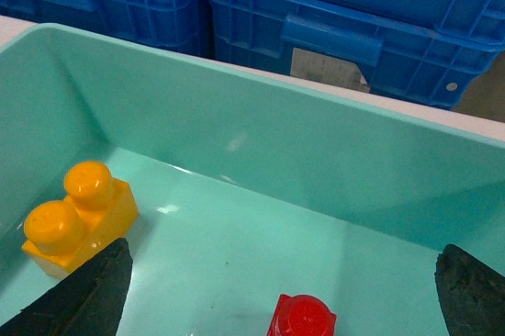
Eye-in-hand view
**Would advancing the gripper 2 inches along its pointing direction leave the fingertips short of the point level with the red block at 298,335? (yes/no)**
no

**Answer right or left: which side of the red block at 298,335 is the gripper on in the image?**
left

